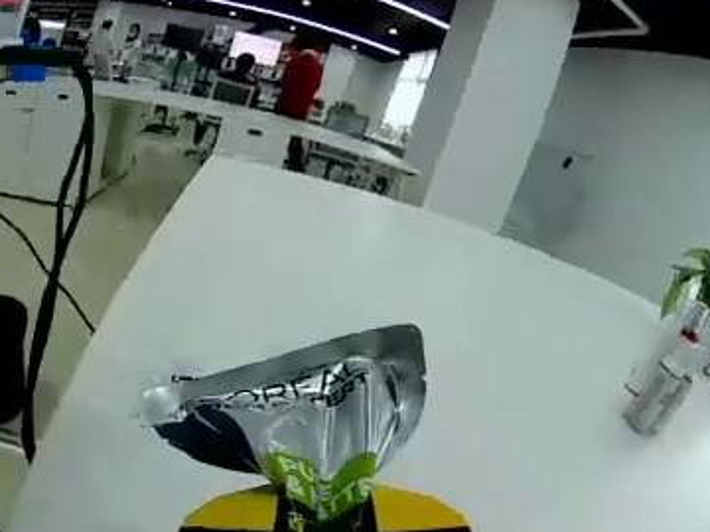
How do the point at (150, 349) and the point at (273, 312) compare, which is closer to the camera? Looks like the point at (150, 349).
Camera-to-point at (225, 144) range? Somewhere near 2.16 m.
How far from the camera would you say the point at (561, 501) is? Its depth is about 0.25 m.
